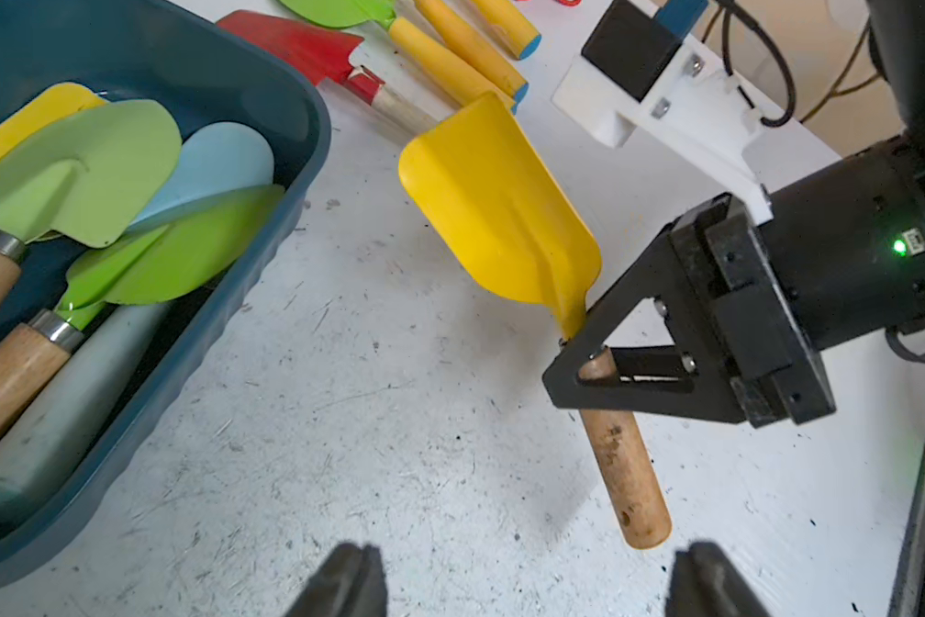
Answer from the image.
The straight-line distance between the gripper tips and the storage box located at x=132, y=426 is 17.8cm.
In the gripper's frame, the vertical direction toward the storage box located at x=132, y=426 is down.
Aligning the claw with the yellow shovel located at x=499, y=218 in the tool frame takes 1.2cm left and 2.2cm down.
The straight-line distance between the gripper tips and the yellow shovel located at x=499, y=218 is 16.2cm.
